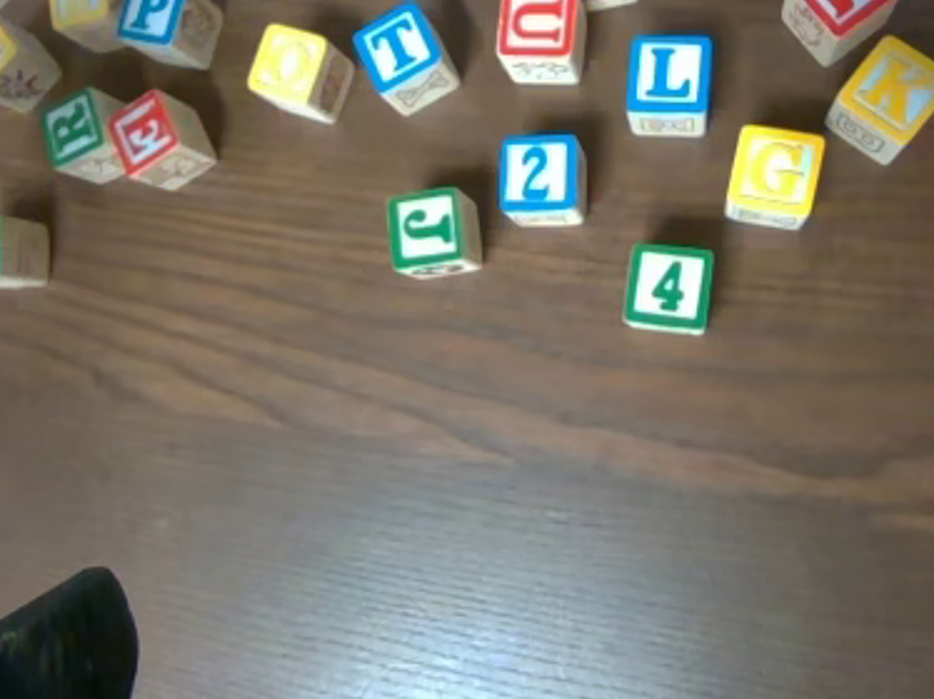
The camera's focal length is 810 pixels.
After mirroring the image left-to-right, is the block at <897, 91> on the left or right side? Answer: left
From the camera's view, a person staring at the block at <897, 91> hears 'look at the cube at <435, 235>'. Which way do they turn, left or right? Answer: left
